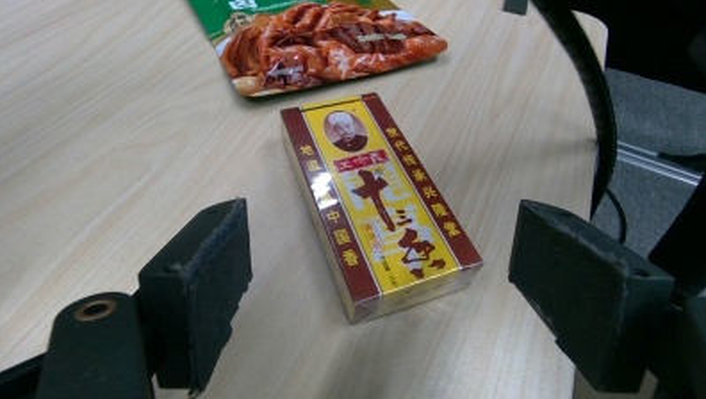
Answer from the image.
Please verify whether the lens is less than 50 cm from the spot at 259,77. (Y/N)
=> Y
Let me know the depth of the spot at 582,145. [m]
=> approximately 0.250 m
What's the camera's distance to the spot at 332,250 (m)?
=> approximately 0.164 m
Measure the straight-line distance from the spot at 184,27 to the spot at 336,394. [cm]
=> approximately 29.0 cm
